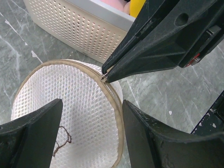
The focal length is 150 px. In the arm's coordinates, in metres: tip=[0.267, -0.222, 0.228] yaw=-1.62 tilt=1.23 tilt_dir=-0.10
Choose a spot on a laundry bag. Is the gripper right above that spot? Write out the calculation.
Laundry bag: at (73, 91)
Spot straight below the gripper: (90, 105)
Gap right in the image ≈ -0.019 m
Gap up in the image ≈ 0.016 m
Image right, in the arm's axes = (cos(yaw), sin(yaw)) = (cos(-1.62), sin(-1.62)) = (-0.049, -0.999)
Image up, in the arm's axes = (-sin(yaw), cos(yaw)) = (0.999, -0.049)
Move = gap right × image right + gap up × image up = -0.019 × (-0.049, -0.999) + 0.016 × (0.999, -0.049) = (0.017, 0.018) m
New position = tip + move = (0.267, -0.222) + (0.017, 0.018) = (0.284, -0.204) m
Distance to move = √(0.017² + 0.018²) = 0.025 m
Lined up (within 0.02 m)? 0.025 ≥ 0.02, so no
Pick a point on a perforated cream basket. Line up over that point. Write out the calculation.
Perforated cream basket: at (90, 31)
Spot straight below the gripper: (90, 105)
Gap right in the image ≈ 0.004 m
Gap up in the image ≈ 0.164 m
Image right, in the arm's axes = (cos(yaw), sin(yaw)) = (cos(-1.62), sin(-1.62)) = (-0.049, -0.999)
Image up, in the arm's axes = (-sin(yaw), cos(yaw)) = (0.999, -0.049)
Move = gap right × image right + gap up × image up = 0.004 × (-0.049, -0.999) + 0.164 × (0.999, -0.049) = (0.164, -0.012) m
New position = tip + move = (0.267, -0.222) + (0.164, -0.012) = (0.431, -0.234) m
Distance to move = √(0.164² + (-0.012)²) = 0.164 m
Lined up to begin with (within 0.02 m)? 0.164 ≥ 0.02, so no
